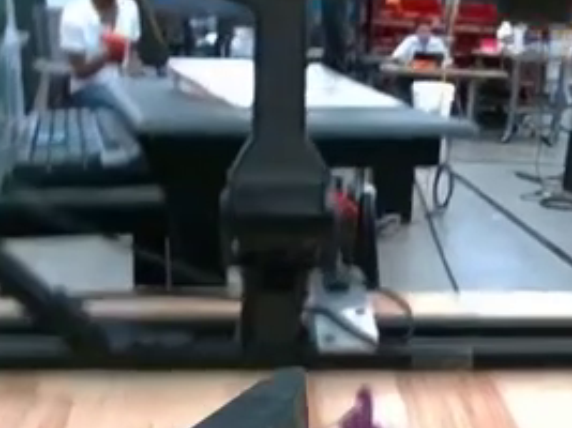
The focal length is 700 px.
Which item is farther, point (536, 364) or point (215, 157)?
point (215, 157)

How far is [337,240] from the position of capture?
528 mm

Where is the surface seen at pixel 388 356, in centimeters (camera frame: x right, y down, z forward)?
(8.3, 11.4, 54.1)

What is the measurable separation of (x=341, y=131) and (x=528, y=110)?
175.00 inches

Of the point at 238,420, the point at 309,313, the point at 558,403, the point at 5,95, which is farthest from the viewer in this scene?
the point at 5,95

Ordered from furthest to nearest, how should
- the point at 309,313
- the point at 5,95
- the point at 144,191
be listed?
the point at 5,95, the point at 144,191, the point at 309,313

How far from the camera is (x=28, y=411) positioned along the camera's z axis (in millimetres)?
486

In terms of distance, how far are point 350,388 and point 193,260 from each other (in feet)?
1.225

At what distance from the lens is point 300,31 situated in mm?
504

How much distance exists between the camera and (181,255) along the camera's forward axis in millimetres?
849

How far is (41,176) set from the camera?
802 millimetres

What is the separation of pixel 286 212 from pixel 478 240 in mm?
3216

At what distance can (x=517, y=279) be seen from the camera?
302.4 centimetres

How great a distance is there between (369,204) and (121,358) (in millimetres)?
838

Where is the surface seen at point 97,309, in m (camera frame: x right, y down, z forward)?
(-0.159, 0.083, 0.615)

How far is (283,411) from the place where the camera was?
3.41 inches

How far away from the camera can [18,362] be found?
1.772ft

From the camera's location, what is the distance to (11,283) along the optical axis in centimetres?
53.1

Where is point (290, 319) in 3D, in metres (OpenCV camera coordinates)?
(0.005, 0.084, 0.546)

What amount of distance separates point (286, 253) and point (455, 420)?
6.94 inches

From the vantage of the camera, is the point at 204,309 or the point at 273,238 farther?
the point at 204,309

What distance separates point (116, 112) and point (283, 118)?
569mm

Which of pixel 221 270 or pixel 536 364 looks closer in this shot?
pixel 536 364
